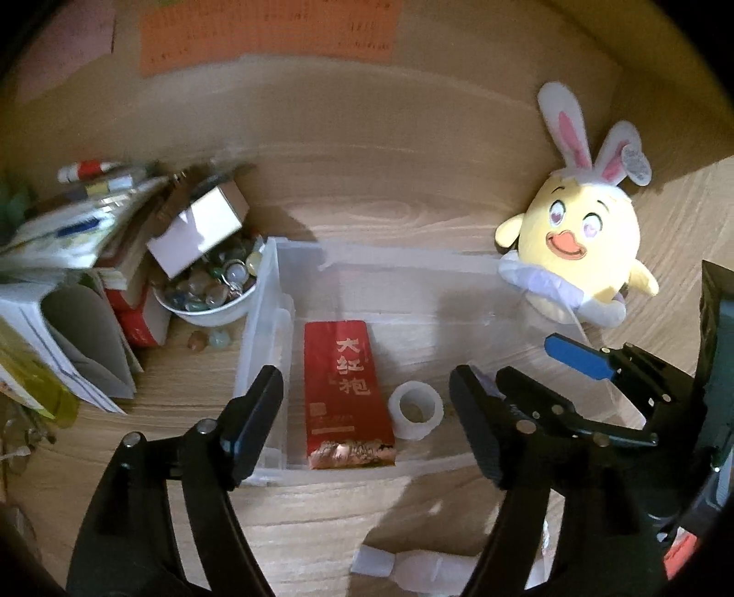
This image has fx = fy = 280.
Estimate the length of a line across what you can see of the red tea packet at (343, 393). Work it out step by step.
Physical size ≈ 5.3 cm
Opposite edges: (305, 395), (380, 392)
Size in pixels = √((380 - 305)² + (395 - 392)²) = 75 px
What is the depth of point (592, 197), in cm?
20.6
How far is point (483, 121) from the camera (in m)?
0.228
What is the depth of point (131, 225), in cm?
14.4
